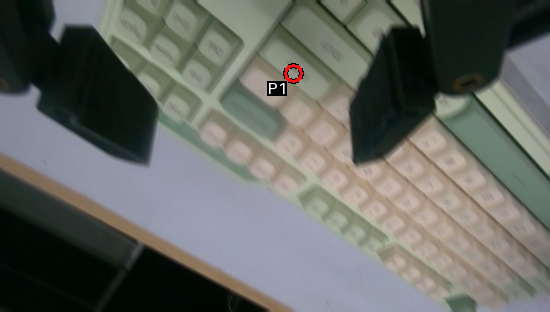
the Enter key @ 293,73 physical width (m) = 0.016
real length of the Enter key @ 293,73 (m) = 0.039
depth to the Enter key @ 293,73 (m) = 0.141
